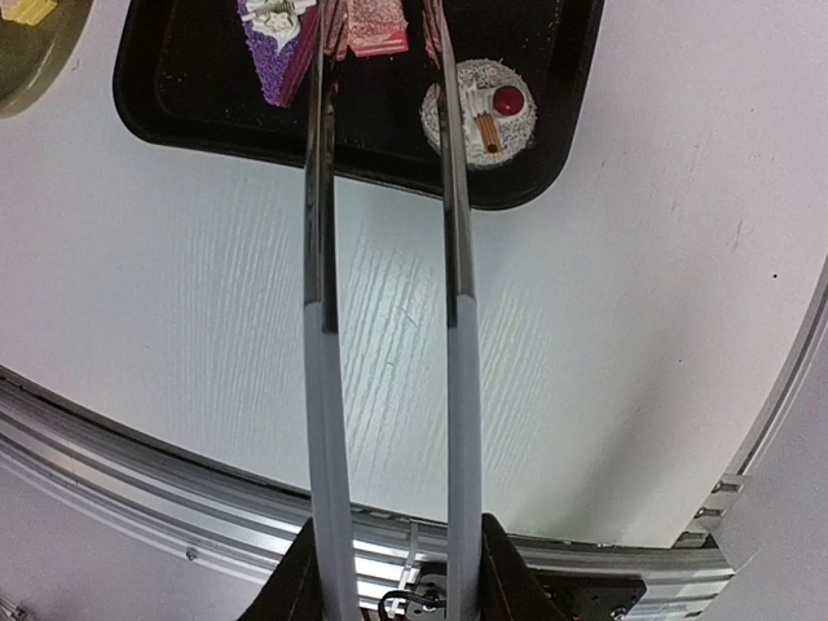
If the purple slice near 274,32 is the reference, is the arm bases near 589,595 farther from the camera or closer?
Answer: farther
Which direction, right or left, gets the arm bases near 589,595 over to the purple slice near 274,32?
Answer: left
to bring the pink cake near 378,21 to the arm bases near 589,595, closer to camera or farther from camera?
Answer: farther
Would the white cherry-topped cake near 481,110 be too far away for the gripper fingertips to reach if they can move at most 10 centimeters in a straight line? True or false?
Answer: true
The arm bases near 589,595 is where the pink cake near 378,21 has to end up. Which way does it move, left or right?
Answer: right
